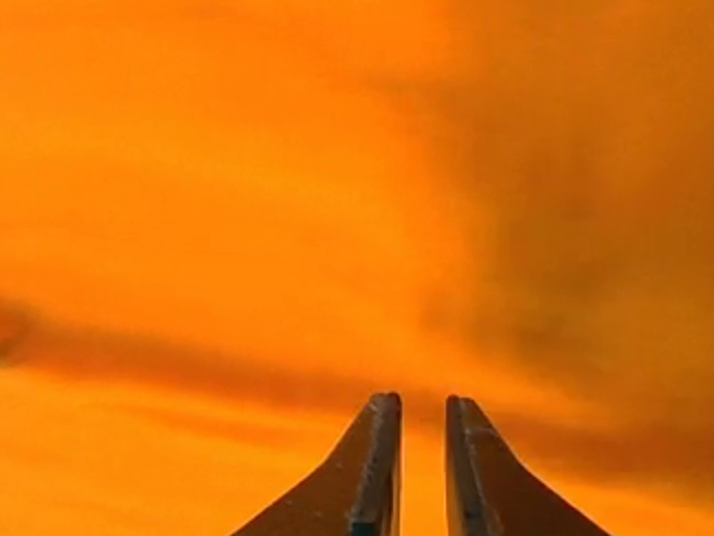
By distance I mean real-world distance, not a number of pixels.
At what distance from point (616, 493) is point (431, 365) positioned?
4.5 cm

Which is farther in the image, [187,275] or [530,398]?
[187,275]

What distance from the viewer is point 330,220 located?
0.566 feet

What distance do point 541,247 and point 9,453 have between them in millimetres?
178

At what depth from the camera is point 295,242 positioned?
0.587ft

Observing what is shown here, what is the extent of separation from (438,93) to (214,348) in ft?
0.276

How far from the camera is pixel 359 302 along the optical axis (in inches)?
6.97

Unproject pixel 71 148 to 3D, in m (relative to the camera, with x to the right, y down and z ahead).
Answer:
(-0.062, -0.026, 0.195)

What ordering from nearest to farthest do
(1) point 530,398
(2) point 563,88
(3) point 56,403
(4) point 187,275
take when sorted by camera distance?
1. (2) point 563,88
2. (1) point 530,398
3. (4) point 187,275
4. (3) point 56,403

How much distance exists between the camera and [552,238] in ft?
0.492

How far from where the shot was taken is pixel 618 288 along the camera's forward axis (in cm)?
14.8

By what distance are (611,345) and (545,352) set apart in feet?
0.043

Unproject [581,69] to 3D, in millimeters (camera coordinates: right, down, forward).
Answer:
(36, -32, 136)

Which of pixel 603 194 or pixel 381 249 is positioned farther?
pixel 381 249

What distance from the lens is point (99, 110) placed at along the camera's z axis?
0.187 meters

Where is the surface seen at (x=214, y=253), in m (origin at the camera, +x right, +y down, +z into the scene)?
(-0.030, -0.003, 0.190)

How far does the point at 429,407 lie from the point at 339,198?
0.047 m

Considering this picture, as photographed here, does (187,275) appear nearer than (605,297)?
No

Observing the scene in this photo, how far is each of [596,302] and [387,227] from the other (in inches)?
1.66

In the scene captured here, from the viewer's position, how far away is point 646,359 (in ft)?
0.496

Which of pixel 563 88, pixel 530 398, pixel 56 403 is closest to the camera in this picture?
pixel 563 88

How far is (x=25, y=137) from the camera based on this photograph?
19.9cm

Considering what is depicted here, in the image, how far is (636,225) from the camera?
0.466ft
